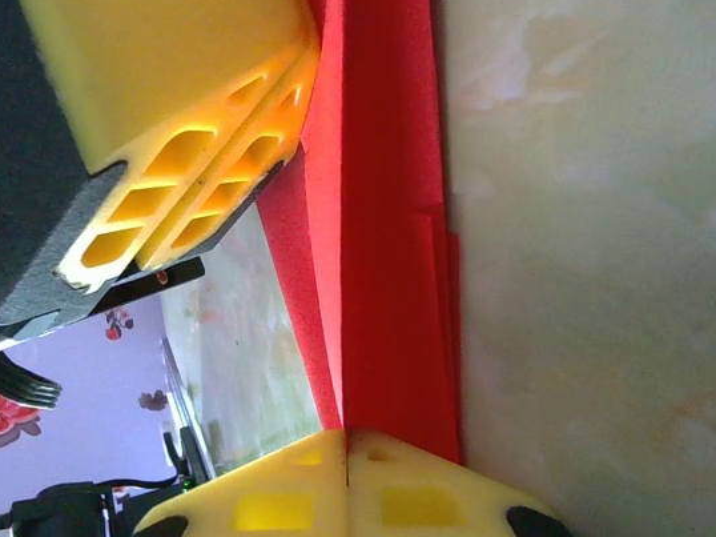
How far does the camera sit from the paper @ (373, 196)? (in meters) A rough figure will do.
Approx. 0.08 meters.

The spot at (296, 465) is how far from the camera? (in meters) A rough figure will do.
Approx. 0.08 meters.

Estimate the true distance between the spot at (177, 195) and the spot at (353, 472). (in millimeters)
Approx. 55 millimeters.

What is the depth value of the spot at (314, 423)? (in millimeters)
Approx. 151 millimeters.

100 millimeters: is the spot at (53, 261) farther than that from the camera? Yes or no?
No.

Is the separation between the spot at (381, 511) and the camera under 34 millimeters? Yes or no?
No.

